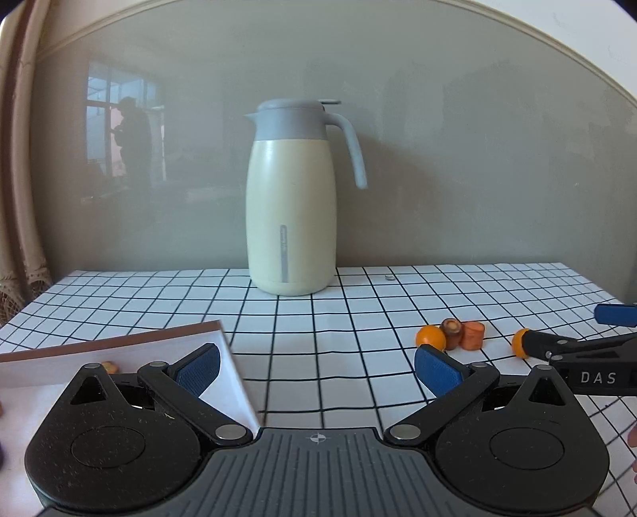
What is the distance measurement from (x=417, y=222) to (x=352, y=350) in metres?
0.316

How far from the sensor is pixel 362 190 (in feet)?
1.655

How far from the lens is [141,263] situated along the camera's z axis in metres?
0.526

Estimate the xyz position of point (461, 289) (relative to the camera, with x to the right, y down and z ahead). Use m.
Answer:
(0.233, 0.024, 0.449)

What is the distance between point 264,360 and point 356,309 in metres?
0.151

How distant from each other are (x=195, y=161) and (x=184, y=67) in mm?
187

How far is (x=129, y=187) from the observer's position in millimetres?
471

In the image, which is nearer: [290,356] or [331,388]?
[331,388]

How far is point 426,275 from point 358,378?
28.7 centimetres

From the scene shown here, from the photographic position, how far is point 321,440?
0.059 m

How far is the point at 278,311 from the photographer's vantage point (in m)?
0.392

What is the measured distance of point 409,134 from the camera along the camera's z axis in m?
0.470

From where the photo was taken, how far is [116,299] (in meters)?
0.397

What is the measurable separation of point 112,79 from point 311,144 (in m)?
0.449

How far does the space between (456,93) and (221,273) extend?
547 mm

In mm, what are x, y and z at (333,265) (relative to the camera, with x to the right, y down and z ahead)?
(21, -14, 450)

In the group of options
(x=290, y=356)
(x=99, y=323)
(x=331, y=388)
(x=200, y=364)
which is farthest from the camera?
(x=99, y=323)

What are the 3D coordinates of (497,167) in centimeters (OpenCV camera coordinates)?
(35.9, -21.6, 49.5)

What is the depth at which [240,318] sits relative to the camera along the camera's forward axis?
371mm

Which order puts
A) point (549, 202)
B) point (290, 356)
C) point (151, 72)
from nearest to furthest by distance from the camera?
point (290, 356), point (151, 72), point (549, 202)

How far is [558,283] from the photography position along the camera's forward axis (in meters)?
0.464

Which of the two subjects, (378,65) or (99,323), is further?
(378,65)

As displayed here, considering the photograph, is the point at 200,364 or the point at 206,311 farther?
the point at 206,311
